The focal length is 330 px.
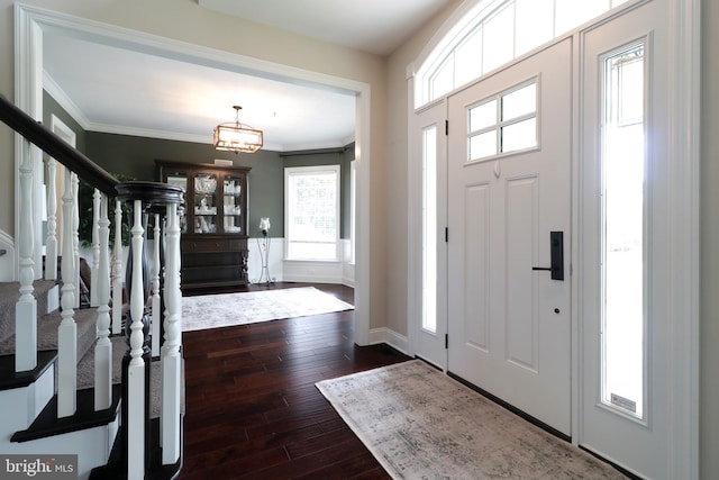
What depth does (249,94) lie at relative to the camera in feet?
13.8

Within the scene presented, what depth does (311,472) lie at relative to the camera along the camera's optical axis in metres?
1.56

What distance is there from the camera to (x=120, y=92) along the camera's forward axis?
4137 millimetres

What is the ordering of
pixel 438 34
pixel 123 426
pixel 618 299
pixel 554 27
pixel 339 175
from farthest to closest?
1. pixel 339 175
2. pixel 438 34
3. pixel 554 27
4. pixel 618 299
5. pixel 123 426

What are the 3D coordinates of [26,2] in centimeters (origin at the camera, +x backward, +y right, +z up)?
(-204, -207, 148)

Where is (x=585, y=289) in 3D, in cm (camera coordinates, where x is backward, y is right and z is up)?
(-172, 119, -26)

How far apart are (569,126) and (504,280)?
0.97m

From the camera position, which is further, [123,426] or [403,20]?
[403,20]

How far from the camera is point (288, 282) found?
22.3ft

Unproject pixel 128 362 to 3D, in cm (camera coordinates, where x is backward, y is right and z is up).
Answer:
(-122, -86, -46)

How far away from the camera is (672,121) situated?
1.38 m

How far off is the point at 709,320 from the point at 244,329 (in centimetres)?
367

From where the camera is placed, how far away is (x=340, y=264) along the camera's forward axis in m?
6.68

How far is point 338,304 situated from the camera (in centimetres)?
489

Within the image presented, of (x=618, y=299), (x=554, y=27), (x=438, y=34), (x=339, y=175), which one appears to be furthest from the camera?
(x=339, y=175)

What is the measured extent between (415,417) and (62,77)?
5.02 m

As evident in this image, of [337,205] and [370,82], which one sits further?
[337,205]

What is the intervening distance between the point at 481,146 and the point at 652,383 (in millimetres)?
1615

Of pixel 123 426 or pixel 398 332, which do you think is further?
pixel 398 332

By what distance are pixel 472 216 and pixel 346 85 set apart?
1.74 meters

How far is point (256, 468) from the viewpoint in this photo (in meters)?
1.59

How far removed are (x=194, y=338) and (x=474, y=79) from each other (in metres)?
3.47

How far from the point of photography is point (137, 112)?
4.89m
